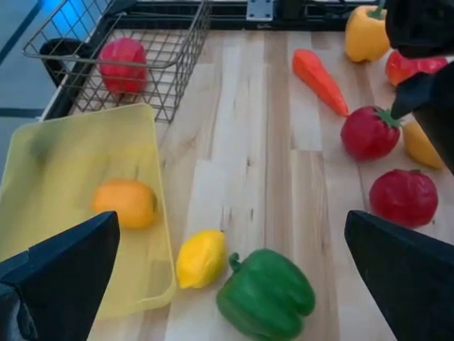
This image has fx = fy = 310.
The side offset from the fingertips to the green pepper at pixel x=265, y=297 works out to 1.6 inches right.
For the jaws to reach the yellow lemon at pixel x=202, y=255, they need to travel 0.5 inches left, 5.1 inches down and 6.7 inches forward.
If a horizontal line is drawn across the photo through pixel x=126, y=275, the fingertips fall above it.
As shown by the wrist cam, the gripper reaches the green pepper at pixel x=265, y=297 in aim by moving down.
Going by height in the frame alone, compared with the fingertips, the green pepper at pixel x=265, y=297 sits lower.
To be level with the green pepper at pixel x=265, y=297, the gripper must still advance 4.5 inches.
